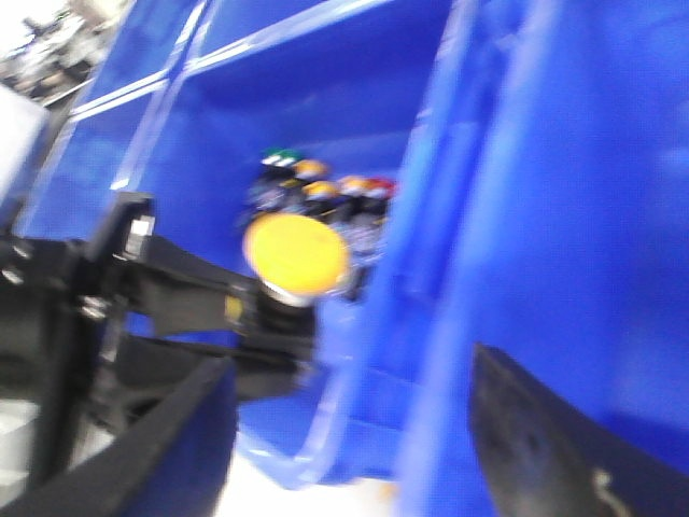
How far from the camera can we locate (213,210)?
2.093 feet

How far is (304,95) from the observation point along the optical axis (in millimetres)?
526

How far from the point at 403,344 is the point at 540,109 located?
0.125m

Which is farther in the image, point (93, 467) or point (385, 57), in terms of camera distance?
point (385, 57)

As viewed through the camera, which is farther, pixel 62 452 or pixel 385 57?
pixel 385 57

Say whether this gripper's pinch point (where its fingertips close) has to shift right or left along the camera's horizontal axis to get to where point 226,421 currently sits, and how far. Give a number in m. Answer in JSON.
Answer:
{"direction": "left", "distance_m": 0.026}

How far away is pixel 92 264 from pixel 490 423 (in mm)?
159

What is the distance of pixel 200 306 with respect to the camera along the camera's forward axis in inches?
8.44

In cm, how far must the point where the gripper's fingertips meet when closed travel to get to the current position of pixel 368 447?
14.7

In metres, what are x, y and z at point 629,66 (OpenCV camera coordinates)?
(0.153, -0.099, 0.291)

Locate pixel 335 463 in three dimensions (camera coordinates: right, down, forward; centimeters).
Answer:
(-0.6, 9.7, 23.9)

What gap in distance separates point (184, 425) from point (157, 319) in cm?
14.0

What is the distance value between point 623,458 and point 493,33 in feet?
0.866

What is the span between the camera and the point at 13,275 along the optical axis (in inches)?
7.15

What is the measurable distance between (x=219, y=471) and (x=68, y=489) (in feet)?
0.129

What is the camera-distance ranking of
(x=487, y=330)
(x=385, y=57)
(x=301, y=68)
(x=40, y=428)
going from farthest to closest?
1. (x=301, y=68)
2. (x=385, y=57)
3. (x=487, y=330)
4. (x=40, y=428)

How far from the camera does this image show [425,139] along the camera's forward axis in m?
0.261

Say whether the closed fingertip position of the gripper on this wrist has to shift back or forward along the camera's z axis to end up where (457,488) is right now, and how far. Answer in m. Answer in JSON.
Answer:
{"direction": "forward", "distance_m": 0.081}

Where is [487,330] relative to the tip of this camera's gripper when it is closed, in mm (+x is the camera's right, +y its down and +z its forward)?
(55, 1, 95)

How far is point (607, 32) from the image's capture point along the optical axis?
0.893ft

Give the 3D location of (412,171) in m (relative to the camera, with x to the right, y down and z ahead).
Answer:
(0.032, -0.037, 0.261)

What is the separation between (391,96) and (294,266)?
0.323 metres

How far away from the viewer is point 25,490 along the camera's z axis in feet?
0.571

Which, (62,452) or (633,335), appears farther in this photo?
(633,335)

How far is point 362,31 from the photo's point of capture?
0.392 metres

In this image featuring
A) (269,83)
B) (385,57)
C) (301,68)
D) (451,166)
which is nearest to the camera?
(451,166)

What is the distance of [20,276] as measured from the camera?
0.182 metres
